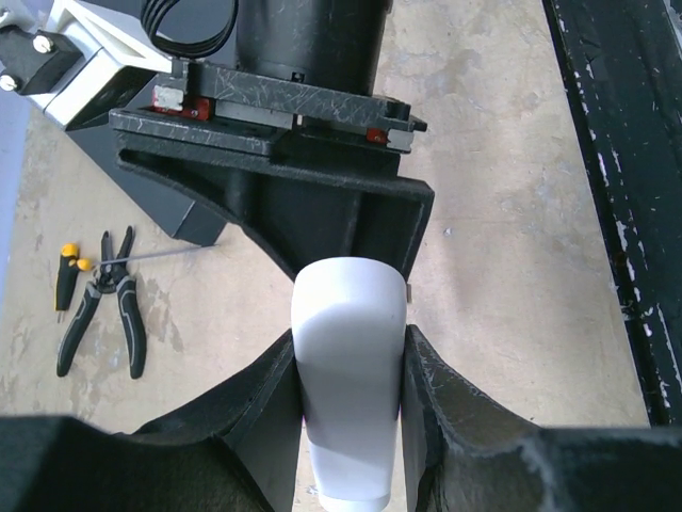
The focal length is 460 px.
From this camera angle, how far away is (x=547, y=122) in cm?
30.3

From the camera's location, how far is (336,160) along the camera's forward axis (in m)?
0.155

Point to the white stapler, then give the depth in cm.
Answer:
(347, 394), 12.4 cm

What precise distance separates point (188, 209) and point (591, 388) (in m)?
0.337

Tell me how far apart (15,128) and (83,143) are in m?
0.302

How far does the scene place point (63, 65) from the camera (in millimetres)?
177

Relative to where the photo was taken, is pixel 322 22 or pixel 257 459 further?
pixel 322 22

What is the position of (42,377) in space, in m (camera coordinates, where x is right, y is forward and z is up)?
(-0.336, 0.541, -0.137)

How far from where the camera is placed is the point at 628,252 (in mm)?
256

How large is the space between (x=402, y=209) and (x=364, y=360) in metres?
0.058

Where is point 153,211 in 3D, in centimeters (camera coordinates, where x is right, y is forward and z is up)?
(-16.9, 43.0, 4.0)

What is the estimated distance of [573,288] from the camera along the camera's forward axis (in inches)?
10.64

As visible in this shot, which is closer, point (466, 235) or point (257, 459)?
point (257, 459)

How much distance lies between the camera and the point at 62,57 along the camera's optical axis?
173 mm

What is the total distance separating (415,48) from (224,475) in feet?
1.237

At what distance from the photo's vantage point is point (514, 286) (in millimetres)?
290

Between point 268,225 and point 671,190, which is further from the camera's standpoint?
point 671,190

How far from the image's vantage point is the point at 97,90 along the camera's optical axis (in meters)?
0.181
